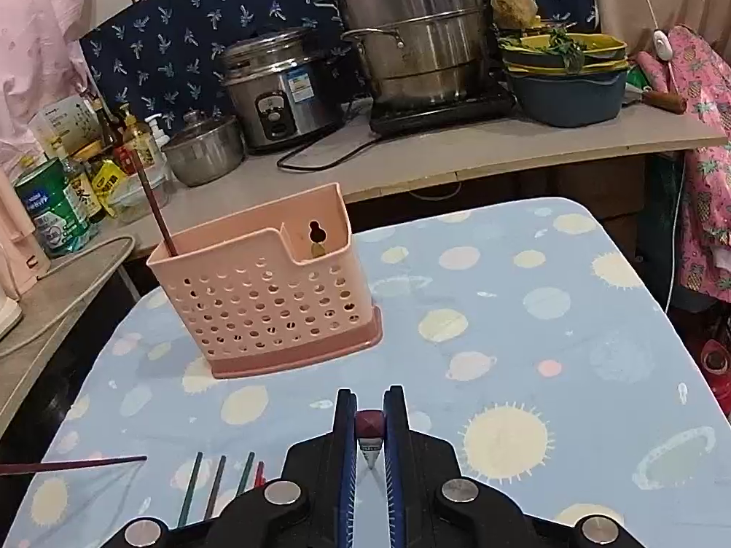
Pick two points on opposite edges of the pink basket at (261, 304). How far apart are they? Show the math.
Real size ≈ 15.8 cm
Opposite edges: (239, 212), (289, 367)
Apparent size = √((289 - 239)² + (367 - 212)²) = 163 px
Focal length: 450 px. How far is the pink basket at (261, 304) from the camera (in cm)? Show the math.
Distance from the camera = focal length · real size / apparent size = 450 · 15.8 / 163 = 43.6 cm
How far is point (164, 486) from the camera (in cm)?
34.6
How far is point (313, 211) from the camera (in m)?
0.413
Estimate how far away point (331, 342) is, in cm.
42.6
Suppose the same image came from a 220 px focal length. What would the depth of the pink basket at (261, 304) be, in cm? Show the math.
Distance from the camera = focal length · real size / apparent size = 220 · 15.8 / 163 = 21.3 cm
